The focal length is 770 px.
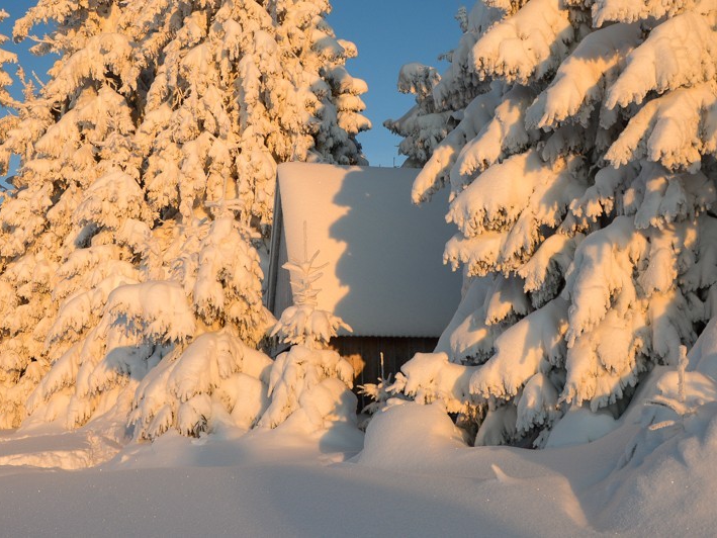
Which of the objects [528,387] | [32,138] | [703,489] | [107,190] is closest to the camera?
[703,489]

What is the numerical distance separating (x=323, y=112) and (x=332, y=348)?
1245 cm

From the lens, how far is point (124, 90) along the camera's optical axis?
2712 cm

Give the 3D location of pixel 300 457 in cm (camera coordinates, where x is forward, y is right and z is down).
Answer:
(1056, -79, 260)

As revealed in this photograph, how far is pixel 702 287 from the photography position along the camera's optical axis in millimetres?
9333

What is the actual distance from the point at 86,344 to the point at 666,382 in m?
16.0

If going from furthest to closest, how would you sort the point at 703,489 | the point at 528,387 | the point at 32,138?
the point at 32,138 → the point at 528,387 → the point at 703,489

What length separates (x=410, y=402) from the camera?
1026cm

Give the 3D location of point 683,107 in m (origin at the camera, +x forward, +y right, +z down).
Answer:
(8.71, 3.65, -1.82)

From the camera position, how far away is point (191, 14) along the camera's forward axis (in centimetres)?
2583

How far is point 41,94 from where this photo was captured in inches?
1153

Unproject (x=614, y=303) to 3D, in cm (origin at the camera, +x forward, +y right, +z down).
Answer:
(927, 307, 42)

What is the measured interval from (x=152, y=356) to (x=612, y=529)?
47.2 feet

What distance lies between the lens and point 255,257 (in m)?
14.9

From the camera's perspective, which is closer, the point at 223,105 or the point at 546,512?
the point at 546,512

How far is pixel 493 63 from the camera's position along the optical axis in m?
10.3

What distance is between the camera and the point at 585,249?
9.28m

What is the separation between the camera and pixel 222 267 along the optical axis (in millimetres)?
14285

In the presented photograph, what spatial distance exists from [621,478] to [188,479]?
4198mm

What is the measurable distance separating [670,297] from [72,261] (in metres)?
18.6

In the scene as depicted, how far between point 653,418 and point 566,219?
394 centimetres

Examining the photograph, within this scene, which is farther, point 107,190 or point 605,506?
point 107,190

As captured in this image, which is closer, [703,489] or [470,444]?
[703,489]
